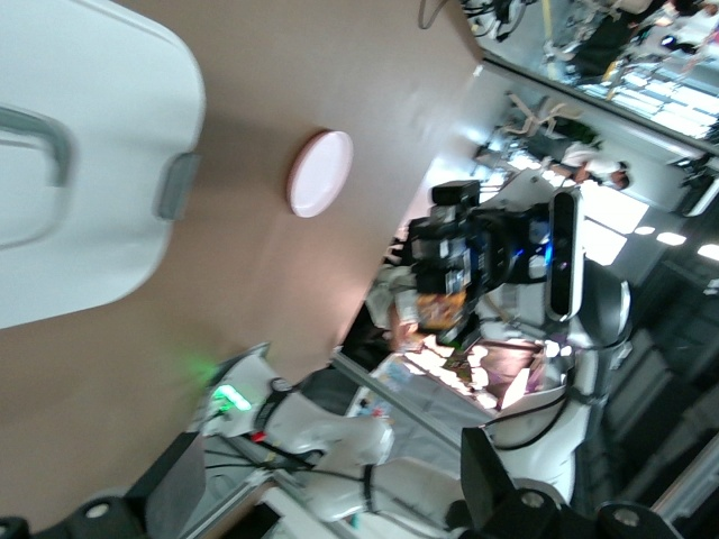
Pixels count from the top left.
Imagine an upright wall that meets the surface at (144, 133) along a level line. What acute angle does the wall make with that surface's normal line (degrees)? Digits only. 1
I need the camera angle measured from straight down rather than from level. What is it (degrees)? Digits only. 72
